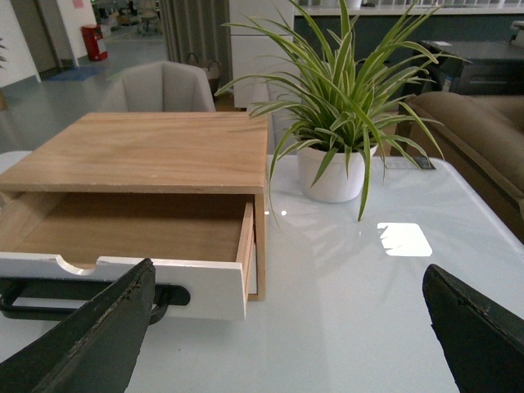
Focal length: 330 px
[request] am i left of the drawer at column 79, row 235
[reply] no
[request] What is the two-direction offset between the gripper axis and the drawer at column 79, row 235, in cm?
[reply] left: 26.0 centimetres, then down: 19.4 centimetres
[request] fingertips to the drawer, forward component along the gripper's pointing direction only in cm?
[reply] 28.3 centimetres
